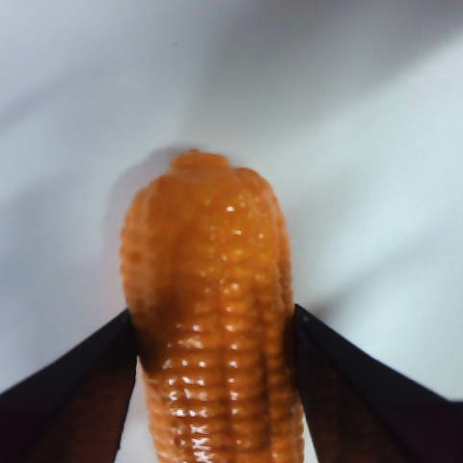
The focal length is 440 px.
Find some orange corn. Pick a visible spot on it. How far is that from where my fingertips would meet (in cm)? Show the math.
Where the fingertips would meet: pixel (214, 320), depth ≈ 13.3 cm
Orange corn: pixel (205, 265), depth ≈ 10.8 cm
Forward = object depth - fingertip depth = 10.8 - 13.3 = -2.5 cm
Right of the fingertips ≈ -0.2 cm
Down from the fingertips ≈ -1.9 cm
Straight-line distance = √(forward² + right² + down²) = √((-2.5)² + (-0.2)² + (-1.9)²) = 3.1 cm
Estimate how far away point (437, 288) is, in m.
0.164
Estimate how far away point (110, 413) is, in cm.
10.2
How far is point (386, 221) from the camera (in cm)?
15.9
